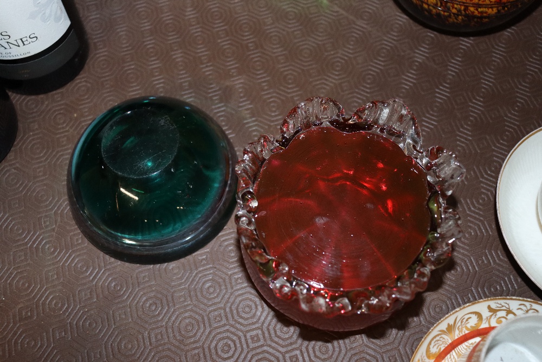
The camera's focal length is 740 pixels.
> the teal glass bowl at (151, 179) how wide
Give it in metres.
about 0.131 metres
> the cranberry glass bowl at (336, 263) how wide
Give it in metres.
about 0.159 metres
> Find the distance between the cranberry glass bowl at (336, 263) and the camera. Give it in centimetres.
about 51.8 centimetres
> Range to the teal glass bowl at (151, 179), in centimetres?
about 54.3 centimetres
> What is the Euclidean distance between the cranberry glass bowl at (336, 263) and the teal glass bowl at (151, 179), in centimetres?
about 14.8 centimetres
